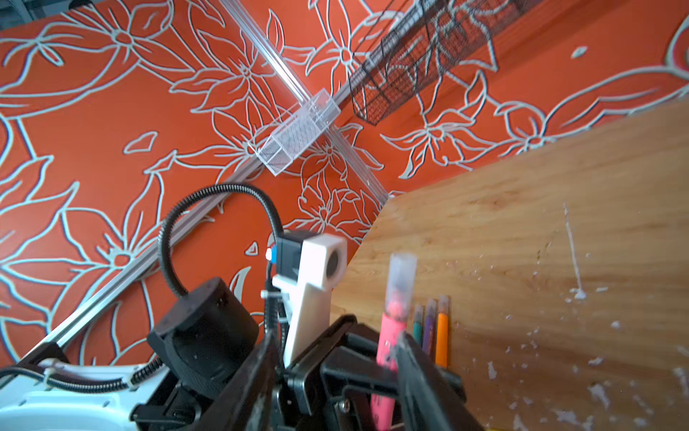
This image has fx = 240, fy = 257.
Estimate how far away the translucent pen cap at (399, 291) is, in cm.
13.5
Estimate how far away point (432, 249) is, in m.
0.553
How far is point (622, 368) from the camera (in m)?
0.233
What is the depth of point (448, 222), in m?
0.582
